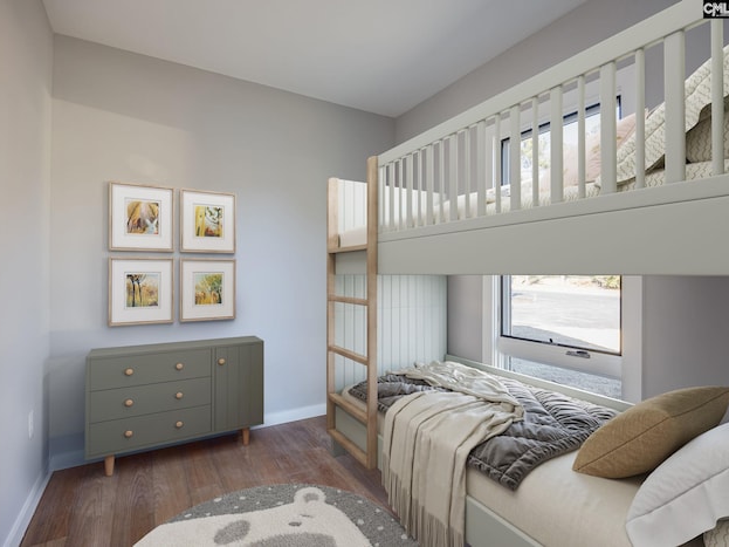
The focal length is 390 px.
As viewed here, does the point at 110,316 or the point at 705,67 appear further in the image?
the point at 110,316

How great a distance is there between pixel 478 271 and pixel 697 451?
76cm

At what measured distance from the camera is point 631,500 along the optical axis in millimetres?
1125

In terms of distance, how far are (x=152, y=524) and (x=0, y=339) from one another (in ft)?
3.46

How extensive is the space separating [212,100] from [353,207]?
1385mm

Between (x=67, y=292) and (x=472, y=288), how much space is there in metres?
2.68

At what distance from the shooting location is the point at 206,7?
7.22 ft

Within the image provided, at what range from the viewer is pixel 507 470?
4.44 ft

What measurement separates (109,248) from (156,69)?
1.28 m

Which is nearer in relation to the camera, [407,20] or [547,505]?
[547,505]

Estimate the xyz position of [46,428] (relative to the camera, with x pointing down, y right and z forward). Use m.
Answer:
(0.91, -1.88, 2.32)

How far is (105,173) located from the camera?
100 inches

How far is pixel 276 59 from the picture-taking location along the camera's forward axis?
2.73 metres

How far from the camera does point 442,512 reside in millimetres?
1536

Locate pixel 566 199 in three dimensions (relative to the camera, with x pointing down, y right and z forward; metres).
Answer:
(-0.22, 0.59, 1.15)

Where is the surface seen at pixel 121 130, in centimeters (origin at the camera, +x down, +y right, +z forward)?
(-94, -161, 259)

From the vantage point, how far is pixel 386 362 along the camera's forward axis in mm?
2694

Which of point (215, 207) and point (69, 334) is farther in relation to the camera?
point (215, 207)

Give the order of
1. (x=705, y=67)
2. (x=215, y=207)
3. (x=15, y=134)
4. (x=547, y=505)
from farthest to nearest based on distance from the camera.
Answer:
(x=215, y=207), (x=15, y=134), (x=547, y=505), (x=705, y=67)

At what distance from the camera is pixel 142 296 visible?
263cm

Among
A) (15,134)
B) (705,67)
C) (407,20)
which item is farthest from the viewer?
(407,20)

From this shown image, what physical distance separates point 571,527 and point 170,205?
279 centimetres

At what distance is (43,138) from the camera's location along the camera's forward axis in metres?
2.24
